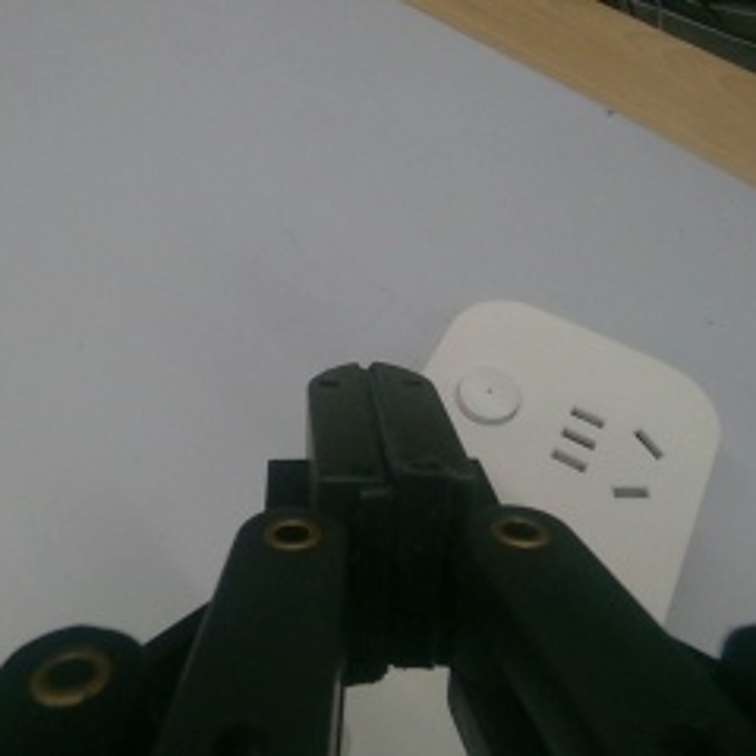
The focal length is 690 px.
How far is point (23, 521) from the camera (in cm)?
17.6
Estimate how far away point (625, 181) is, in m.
0.241
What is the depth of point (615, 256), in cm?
22.3
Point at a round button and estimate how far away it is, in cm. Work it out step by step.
Location: (486, 392)
Opposite edges: (458, 396), (521, 396)
Span in the image = 521 - 458 = 63 px
Real span ~ 1.4 cm
Depth = focal length * real span / span in the image = 690 * 1.4 / 63 = 15.3 cm
